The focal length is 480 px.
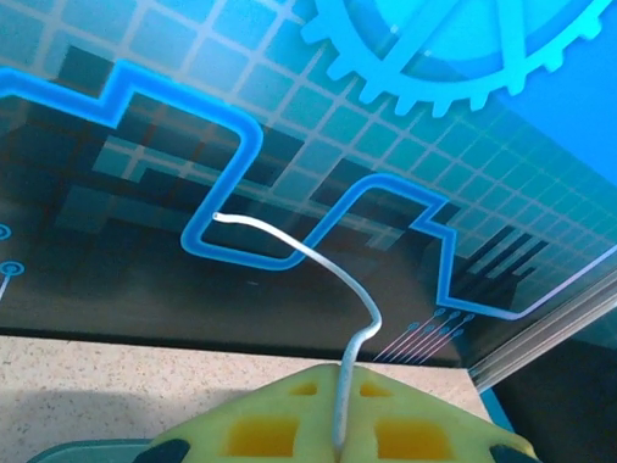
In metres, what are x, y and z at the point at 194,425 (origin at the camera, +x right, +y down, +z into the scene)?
(-0.016, 0.028, 0.069)

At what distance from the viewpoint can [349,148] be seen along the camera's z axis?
39.7 cm

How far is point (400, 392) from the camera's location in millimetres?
78

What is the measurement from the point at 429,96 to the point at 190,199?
0.212m

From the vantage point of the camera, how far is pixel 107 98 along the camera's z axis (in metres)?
0.308

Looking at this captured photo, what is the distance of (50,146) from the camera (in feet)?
1.056

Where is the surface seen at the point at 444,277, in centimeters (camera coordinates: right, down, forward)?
(17.5, 5.9, 60.5)

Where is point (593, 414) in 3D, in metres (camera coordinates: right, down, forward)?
(0.455, 0.293, 0.738)

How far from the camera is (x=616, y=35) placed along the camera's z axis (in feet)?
1.260

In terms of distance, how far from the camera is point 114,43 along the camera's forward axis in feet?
0.931

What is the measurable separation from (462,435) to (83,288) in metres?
0.428

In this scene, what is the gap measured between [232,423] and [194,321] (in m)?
0.465

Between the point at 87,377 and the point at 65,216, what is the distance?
174 millimetres

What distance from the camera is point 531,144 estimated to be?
18.05 inches

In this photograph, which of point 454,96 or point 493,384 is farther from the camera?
point 493,384

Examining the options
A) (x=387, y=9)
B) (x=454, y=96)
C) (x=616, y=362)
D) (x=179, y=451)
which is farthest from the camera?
(x=616, y=362)

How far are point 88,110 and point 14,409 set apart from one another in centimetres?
26.5

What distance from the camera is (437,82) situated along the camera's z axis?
0.371m

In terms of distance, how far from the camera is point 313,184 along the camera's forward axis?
417 millimetres

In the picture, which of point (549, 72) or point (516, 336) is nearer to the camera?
point (549, 72)

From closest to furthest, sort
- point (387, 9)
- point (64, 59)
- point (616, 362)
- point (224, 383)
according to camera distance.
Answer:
point (64, 59) < point (387, 9) < point (224, 383) < point (616, 362)

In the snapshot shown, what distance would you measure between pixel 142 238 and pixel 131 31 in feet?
0.591
